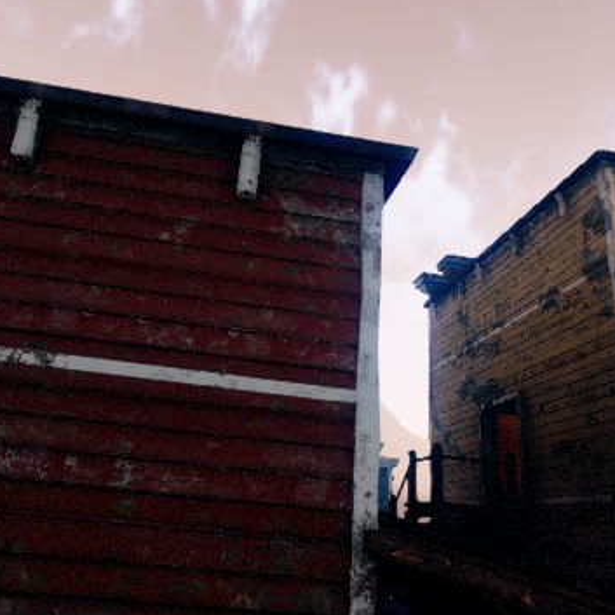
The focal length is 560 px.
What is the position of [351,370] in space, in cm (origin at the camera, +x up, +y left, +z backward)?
(-48, -32, -423)

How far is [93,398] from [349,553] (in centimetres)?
205

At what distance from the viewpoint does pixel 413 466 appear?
12953mm

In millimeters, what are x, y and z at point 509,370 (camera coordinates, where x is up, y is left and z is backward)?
(-1453, -4607, -13146)

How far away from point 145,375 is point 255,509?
120cm

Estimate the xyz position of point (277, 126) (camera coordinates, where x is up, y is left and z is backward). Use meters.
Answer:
(1.48, 0.25, -4.59)

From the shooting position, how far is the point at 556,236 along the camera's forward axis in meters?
12.1

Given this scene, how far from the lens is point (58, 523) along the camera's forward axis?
3.45m

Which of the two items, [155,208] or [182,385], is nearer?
[182,385]

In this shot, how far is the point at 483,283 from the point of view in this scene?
14985mm

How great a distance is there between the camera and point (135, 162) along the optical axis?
14.7 feet

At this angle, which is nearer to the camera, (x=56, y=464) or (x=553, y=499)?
(x=56, y=464)

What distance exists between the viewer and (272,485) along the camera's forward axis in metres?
3.83

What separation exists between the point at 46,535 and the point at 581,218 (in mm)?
11118

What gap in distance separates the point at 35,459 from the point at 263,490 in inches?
60.4

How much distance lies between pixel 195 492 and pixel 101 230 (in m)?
2.08

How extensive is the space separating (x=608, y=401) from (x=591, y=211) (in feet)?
12.0

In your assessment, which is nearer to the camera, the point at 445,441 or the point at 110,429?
the point at 110,429

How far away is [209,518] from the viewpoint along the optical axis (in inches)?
145

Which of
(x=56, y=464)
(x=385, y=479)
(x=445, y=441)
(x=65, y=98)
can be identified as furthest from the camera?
(x=385, y=479)

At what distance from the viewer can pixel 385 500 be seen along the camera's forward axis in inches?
1197

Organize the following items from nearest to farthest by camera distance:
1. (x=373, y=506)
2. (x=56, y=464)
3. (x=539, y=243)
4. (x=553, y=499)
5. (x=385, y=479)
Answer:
(x=56, y=464) < (x=373, y=506) < (x=553, y=499) < (x=539, y=243) < (x=385, y=479)

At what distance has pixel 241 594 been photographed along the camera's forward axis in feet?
11.6
